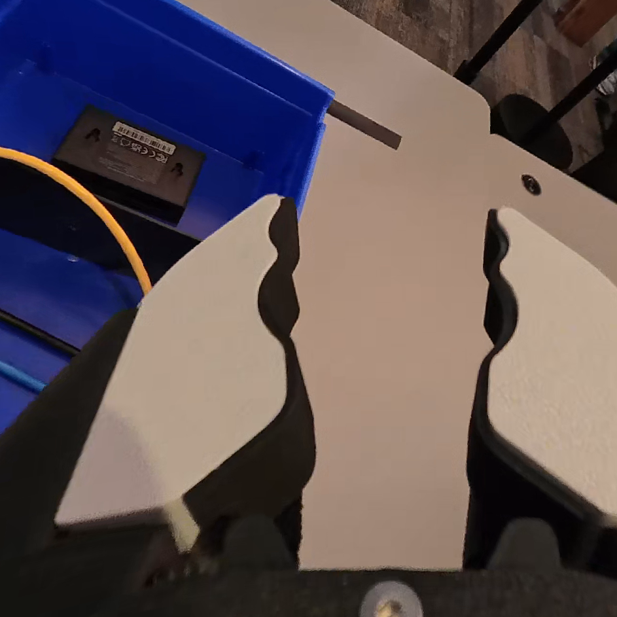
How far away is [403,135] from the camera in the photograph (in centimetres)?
54.1

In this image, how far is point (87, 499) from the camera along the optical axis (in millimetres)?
69

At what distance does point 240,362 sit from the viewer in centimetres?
8.4

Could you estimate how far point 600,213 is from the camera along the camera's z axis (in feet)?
2.319

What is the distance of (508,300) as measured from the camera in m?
0.090

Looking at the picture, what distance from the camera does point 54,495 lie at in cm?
7.0

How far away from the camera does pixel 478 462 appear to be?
73 mm

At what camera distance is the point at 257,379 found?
0.266 ft

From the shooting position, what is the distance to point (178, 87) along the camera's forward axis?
0.388 meters
